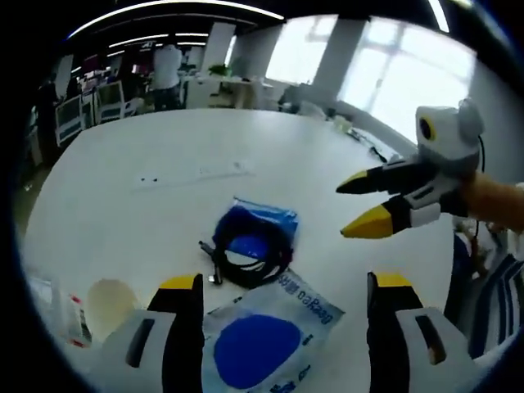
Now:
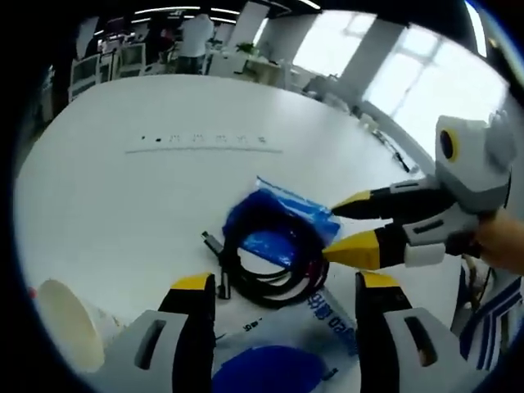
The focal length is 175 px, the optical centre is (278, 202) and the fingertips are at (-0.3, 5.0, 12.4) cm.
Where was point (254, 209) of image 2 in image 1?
[233, 221]
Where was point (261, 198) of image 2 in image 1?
[237, 213]
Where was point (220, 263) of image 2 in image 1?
[213, 260]
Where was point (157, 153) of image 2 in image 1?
[152, 190]
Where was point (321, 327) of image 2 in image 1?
[292, 300]
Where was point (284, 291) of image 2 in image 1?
[261, 275]
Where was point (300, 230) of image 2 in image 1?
[270, 231]
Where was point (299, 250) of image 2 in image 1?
[270, 245]
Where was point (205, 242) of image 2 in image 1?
[202, 248]
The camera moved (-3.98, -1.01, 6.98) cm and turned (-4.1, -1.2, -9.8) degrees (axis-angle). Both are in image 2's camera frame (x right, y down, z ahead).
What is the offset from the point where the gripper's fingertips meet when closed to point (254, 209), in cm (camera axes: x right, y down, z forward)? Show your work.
Same point in image 1: (233, 221)
Lens distortion: too large to triangulate
Depth ≈ 19.4 cm
Right of the camera = (x - centre x) × depth / focal length = (254 - 278) × 19.4 / 175 = -2.7 cm
Down from the camera = (y - centre y) × depth / focal length = (209 - 202) × 19.4 / 175 = 0.8 cm
From the fingertips = (right, down, depth) - fingertips = (-2.7, 0.8, 19.4) - (-0.3, 5.0, 12.4) = (-2.4, -4.2, 7.0) cm
If I closed now, would that point be between the fingertips? no
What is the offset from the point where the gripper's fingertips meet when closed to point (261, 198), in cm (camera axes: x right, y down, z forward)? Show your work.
Same point in image 1: (237, 213)
Lens distortion: too large to triangulate
Depth ≈ 19.7 cm
Right of the camera = (x - centre x) × depth / focal length = (261 - 278) × 19.7 / 175 = -1.9 cm
Down from the camera = (y - centre y) × depth / focal length = (198 - 202) × 19.7 / 175 = -0.5 cm
From the fingertips = (right, down, depth) - fingertips = (-1.9, -0.5, 19.7) - (-0.3, 5.0, 12.4) = (-1.6, -5.5, 7.3) cm
If I closed now, would that point be between the fingertips? no
